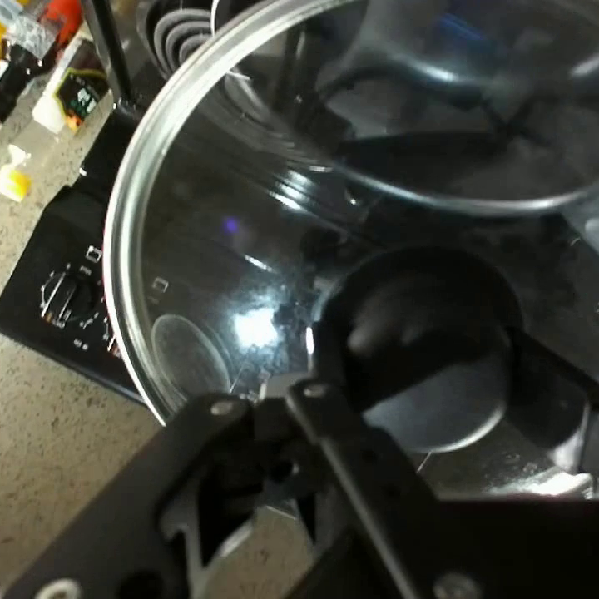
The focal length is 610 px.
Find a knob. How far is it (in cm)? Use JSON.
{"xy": [68, 294], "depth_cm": 64.2}
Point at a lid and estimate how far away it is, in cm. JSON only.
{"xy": [9, 181], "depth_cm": 68.5}
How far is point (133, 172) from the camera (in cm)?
17.9
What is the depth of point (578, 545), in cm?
8.6
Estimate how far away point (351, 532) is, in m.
0.088
